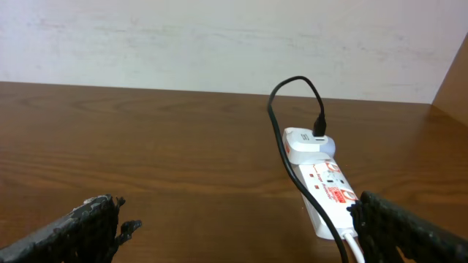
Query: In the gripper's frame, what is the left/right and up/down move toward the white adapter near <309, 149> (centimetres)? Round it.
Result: Move the gripper 11cm to the right and 9cm down.
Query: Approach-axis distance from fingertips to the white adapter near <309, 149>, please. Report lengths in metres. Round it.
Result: 0.22m in the pointing direction.
